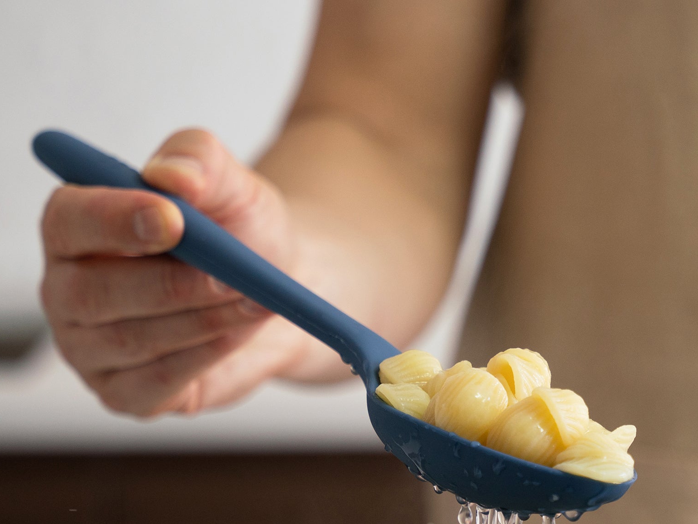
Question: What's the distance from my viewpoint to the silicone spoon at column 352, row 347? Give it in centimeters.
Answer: approx. 47.1 cm

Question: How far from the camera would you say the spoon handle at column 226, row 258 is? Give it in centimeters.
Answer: approx. 48.5 cm

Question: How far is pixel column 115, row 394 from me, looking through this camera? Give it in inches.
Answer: approx. 23.6 in

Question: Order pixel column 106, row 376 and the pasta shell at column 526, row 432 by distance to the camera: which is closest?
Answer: the pasta shell at column 526, row 432

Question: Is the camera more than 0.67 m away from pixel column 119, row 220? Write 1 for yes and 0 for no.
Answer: 0

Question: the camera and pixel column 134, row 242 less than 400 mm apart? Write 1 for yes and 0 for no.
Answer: 0

